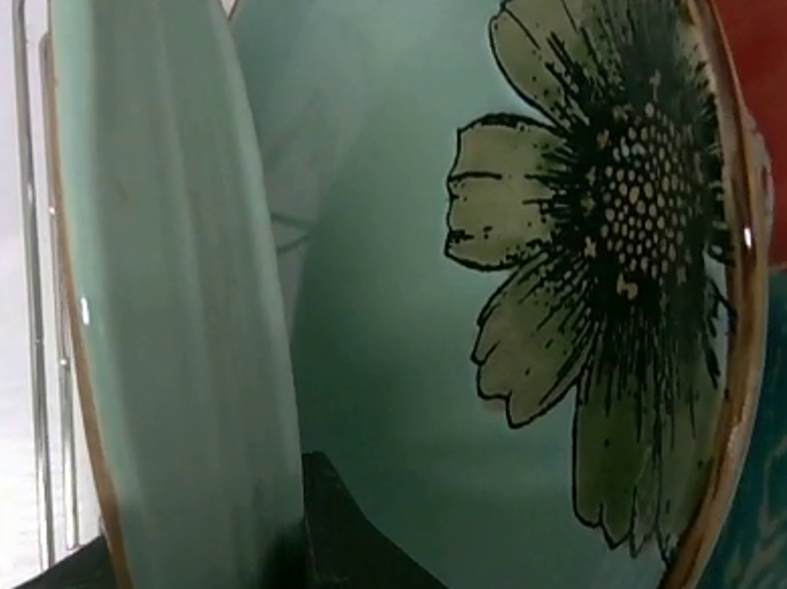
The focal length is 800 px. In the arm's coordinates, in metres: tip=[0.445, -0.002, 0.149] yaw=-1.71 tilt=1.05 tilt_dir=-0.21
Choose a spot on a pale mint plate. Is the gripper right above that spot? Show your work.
Pale mint plate: at (160, 201)
Going straight down, the gripper lands at: (257, 470)
Gap right in the picture ≈ -0.015 m
Gap up in the picture ≈ 0.026 m
Picture right, in the arm's axes = (cos(yaw), sin(yaw)) = (cos(-1.71), sin(-1.71)) = (-0.139, -0.990)
Picture up, in the arm's axes = (-sin(yaw), cos(yaw)) = (0.990, -0.139)
Move = gap right × picture right + gap up × picture up = -0.015 × (-0.139, -0.990) + 0.026 × (0.990, -0.139) = (0.028, 0.011) m
Goal = tip + move = (0.445, -0.002) + (0.028, 0.011) = (0.473, 0.009) m
Length of the move = √(0.028² + 0.011²) = 0.030 m
Lined up (within 0.02 m)? 0.030 ≥ 0.02, so no
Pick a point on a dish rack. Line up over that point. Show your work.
Dish rack: at (61, 525)
Going straight down, the gripper lands at: (257, 470)
Gap right in the picture ≈ -0.057 m
Gap up in the picture ≈ -0.012 m
Picture right, in the arm's axes = (cos(yaw), sin(yaw)) = (cos(-1.71), sin(-1.71)) = (-0.139, -0.990)
Picture up, in the arm's axes = (-sin(yaw), cos(yaw)) = (0.990, -0.139)
Move = gap right × picture right + gap up × picture up = -0.057 × (-0.139, -0.990) + (-0.012) × (0.990, -0.139) = (-0.004, 0.058) m
Goal = tip + move = (0.445, -0.002) + (-0.004, 0.058) = (0.441, 0.056) m
Length of the move = √((-0.004)² + 0.058²) = 0.058 m
Lined up already (within 0.02 m)? 0.058 ≥ 0.02, so no
